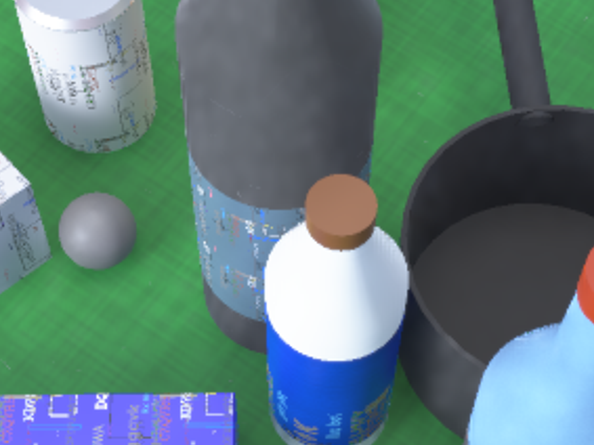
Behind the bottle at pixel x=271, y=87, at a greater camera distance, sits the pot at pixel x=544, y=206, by 251 millimeters.
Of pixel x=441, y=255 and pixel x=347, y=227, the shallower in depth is pixel x=347, y=227.
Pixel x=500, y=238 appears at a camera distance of 834 millimeters.
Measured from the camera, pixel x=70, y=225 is 797 millimeters away.
